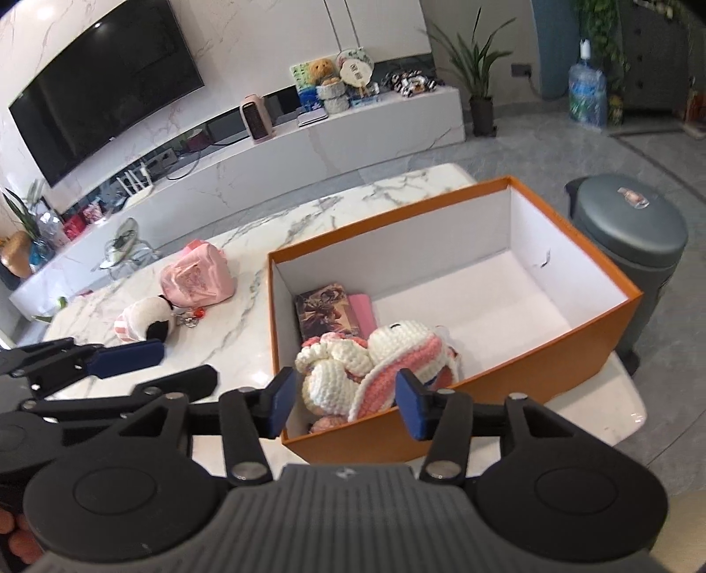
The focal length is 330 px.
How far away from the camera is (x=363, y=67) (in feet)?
4.56

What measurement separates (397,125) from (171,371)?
1508mm

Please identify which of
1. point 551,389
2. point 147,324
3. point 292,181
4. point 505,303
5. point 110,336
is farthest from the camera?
point 292,181

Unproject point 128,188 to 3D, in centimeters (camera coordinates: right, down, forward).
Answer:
(-130.5, -64.3, 157.2)

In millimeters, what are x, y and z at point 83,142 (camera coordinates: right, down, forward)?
(-1507, -882, 1266)

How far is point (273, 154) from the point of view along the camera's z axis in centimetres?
148.0

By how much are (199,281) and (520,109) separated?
7.169ft

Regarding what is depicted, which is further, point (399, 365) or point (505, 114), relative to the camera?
point (505, 114)

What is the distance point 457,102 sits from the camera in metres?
1.42

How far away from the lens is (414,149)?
1579mm

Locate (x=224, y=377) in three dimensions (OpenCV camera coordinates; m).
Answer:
(-0.159, 0.104, 0.398)

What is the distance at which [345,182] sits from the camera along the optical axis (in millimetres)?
1560

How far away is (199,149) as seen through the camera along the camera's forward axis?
1.61 metres

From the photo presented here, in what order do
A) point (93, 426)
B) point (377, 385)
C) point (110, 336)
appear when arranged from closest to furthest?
point (93, 426) → point (377, 385) → point (110, 336)

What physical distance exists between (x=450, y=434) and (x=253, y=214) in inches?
65.65

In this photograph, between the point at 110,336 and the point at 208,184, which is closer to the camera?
the point at 110,336

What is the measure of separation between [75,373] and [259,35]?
177.6cm

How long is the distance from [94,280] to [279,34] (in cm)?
185.5

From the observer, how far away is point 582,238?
24.5cm

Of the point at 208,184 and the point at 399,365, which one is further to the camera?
the point at 208,184

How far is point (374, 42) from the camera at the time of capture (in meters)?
1.36

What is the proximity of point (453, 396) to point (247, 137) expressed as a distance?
1839 mm

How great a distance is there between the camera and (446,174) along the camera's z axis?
1.943 feet
